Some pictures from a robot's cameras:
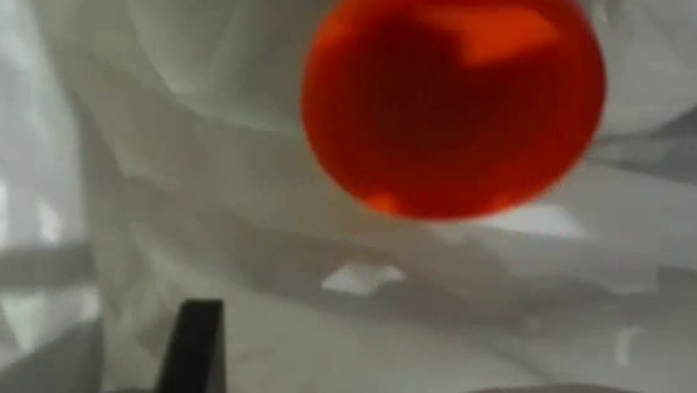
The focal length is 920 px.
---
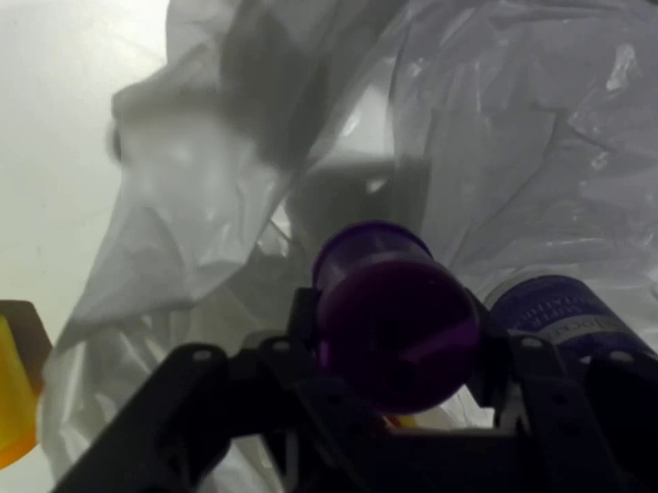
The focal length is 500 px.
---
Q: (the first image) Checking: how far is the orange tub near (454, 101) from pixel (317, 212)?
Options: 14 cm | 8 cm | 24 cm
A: 8 cm
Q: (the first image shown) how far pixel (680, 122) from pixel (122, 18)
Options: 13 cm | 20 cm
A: 13 cm
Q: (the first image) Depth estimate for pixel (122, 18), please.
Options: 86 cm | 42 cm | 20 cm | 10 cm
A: 20 cm
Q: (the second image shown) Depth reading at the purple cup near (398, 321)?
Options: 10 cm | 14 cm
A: 14 cm
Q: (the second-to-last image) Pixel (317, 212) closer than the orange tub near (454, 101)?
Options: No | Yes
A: No
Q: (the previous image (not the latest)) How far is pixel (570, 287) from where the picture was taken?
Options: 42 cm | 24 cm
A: 24 cm
